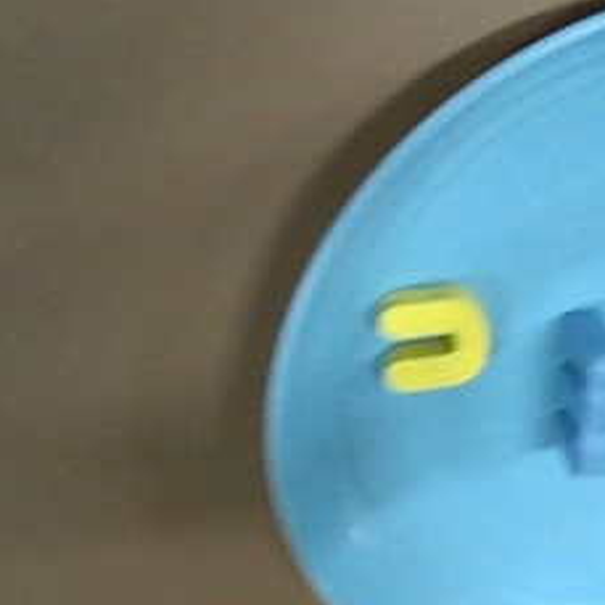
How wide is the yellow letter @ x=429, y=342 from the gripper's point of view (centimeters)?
2.4 cm
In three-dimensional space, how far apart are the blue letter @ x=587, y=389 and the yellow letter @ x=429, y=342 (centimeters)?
3.9 cm
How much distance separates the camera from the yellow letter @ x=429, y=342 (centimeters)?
24.0 cm
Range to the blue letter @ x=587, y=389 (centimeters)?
24.0 cm
